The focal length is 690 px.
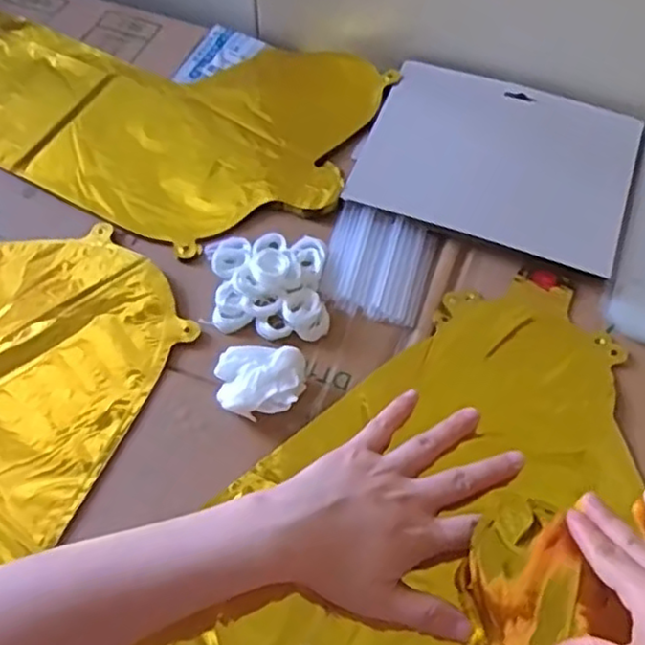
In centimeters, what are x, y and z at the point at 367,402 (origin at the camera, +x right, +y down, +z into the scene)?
(2.9, 5.1, 43.9)

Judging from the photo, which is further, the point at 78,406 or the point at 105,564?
the point at 78,406

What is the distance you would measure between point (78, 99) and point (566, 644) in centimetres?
53.3

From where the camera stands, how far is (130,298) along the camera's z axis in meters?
0.47

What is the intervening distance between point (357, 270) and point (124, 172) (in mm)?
200

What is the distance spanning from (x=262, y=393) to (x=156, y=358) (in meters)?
0.08

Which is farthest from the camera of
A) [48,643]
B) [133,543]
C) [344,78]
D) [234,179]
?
[344,78]

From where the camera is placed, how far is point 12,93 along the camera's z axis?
1.951ft

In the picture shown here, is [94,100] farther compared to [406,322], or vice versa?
[94,100]

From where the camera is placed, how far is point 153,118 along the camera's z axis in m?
0.57

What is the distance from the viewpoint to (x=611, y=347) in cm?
46.6

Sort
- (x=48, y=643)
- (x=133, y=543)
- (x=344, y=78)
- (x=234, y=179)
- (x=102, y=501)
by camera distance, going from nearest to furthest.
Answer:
(x=48, y=643) < (x=133, y=543) < (x=102, y=501) < (x=234, y=179) < (x=344, y=78)

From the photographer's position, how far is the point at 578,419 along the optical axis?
0.44m

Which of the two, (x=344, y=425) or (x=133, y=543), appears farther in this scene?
(x=344, y=425)

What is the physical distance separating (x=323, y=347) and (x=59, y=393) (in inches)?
6.83

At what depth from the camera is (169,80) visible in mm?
596

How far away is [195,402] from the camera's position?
43.6cm

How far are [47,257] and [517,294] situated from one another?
33.2cm

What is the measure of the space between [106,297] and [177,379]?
7.8 centimetres

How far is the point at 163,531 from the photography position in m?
0.35

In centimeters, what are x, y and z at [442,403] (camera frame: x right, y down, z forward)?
(7.7, 5.2, 44.5)

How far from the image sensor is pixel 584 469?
1.394ft

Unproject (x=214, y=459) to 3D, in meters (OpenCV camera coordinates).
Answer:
(-0.065, 0.083, 0.416)
